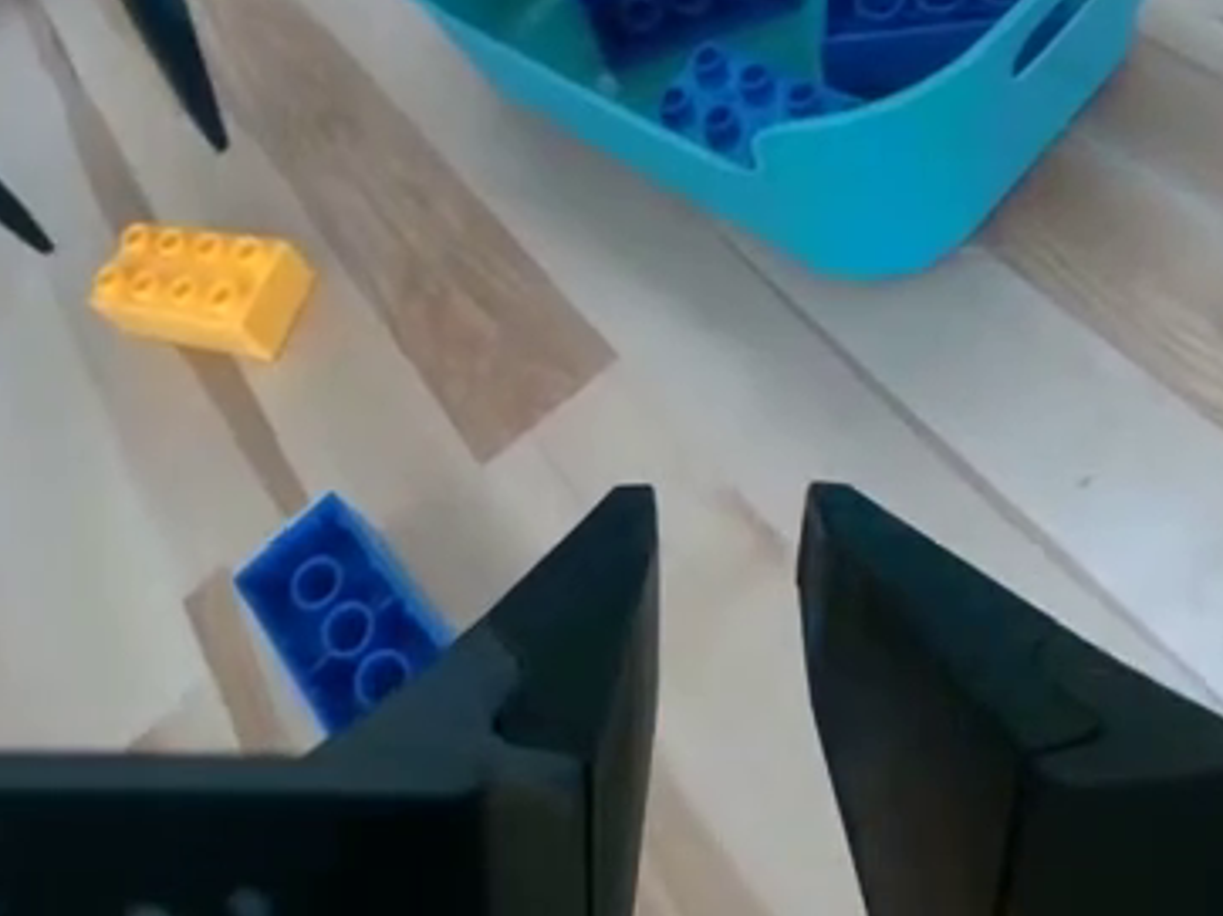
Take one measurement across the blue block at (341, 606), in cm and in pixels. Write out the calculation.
Physical size ≈ 3.4 cm
Edge pixels: (281, 651), (398, 565)
Size in the image = √((398 − 281)² + (651 − 565)²) = 145 px
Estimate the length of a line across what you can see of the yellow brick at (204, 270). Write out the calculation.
Physical size ≈ 3.6 cm
Edge pixels: (191, 346), (212, 230)
Size in the image = √((212 − 191)² + (346 − 230)²) = 118 px
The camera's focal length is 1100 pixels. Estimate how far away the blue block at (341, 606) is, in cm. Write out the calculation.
Distance from the camera = focal length × physical size ÷ size in the image = 1100 × 3.4 ÷ 145 = 25.8 cm
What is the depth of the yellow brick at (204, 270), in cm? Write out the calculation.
Distance from the camera = focal length × physical size ÷ size in the image = 1100 × 3.6 ÷ 118 = 33.6 cm
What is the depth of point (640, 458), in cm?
27.5
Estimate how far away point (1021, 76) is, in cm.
23.1
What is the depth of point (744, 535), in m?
0.256
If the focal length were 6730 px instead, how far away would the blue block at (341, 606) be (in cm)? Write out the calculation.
Distance from the camera = focal length × physical size ÷ size in the image = 6730 × 3.4 ÷ 145 = 157.8 cm
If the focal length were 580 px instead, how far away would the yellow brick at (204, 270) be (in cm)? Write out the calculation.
Distance from the camera = focal length × physical size ÷ size in the image = 580 × 3.6 ÷ 118 = 17.7 cm
